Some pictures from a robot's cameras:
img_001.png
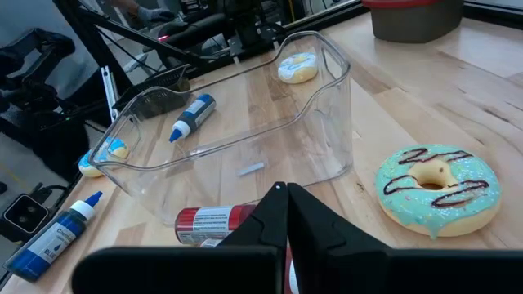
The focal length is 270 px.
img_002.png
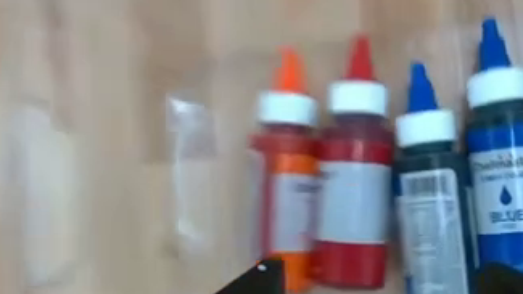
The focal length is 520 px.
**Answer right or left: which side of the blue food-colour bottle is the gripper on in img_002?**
Left

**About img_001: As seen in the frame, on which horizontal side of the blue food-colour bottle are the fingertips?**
Right

